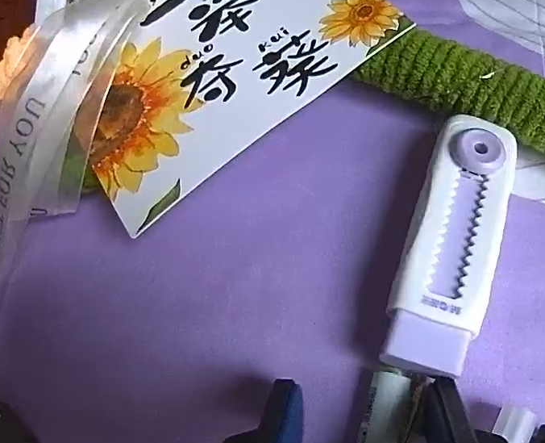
the point at (281,300) depth estimate ... 14.1 cm
measured depth of the point at (147,306) ... 15.2 cm
the point at (146,383) depth estimate ... 14.1 cm
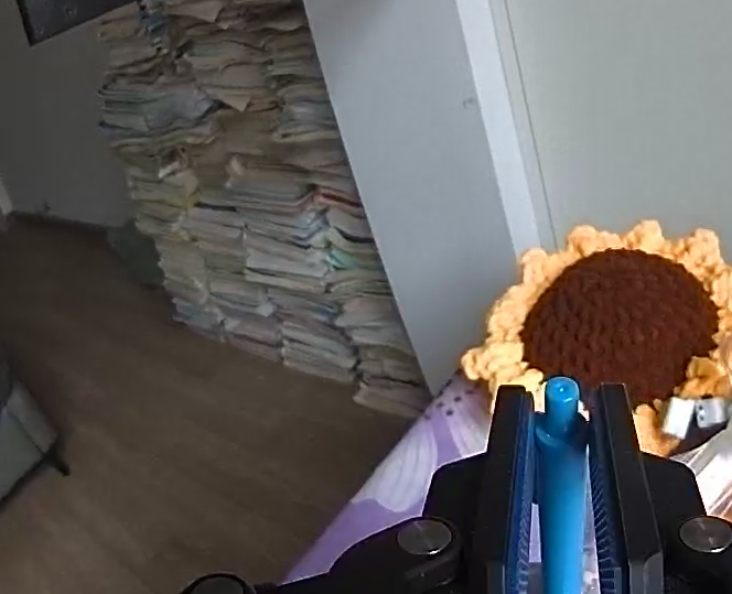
the point at (85,166) depth estimate ... 250.4 cm
measured depth of the point at (358,568) ... 7.6 cm
the point at (510,111) depth estimate ... 74.3 cm
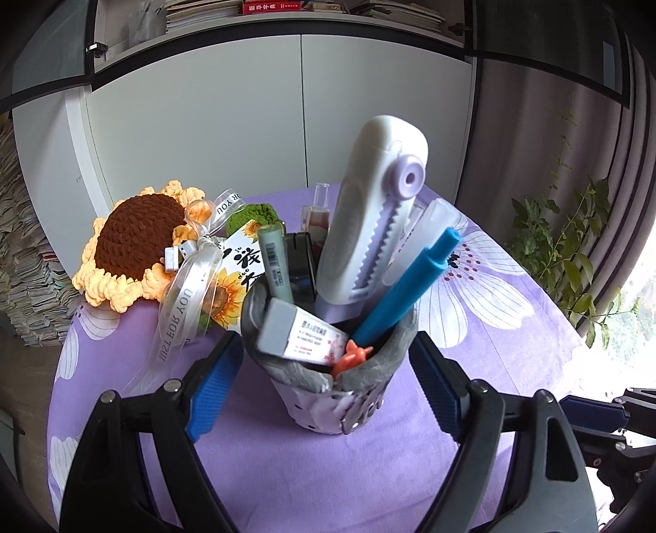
the point at (520,177) depth estimate ... 54.5 cm
measured depth of the point at (364,61) ... 43.3 cm
the point at (376,73) depth estimate ... 46.1 cm
